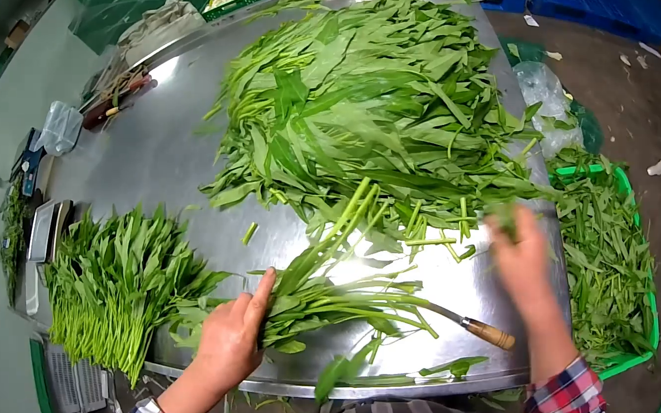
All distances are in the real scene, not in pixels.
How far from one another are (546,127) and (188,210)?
105.4cm

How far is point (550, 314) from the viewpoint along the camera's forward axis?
0.820 feet

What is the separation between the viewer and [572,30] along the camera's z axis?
4.758 feet

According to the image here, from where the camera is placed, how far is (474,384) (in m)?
0.356

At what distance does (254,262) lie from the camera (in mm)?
565

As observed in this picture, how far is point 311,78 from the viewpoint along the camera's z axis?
49.5 centimetres

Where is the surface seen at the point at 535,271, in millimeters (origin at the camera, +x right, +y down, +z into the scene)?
(216, 66, 265)

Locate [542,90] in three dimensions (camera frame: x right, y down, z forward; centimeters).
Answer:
(70.1, -42.8, 80.6)

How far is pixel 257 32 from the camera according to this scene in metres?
0.827

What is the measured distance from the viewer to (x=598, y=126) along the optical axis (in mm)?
779

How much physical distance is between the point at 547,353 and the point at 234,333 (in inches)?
13.65

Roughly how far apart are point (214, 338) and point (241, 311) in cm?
4.3

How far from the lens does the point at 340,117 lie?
467mm

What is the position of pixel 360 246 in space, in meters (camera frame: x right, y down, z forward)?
(0.049, 0.067, 0.503)

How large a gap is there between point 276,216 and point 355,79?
29.3 centimetres

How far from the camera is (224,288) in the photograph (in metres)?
0.581
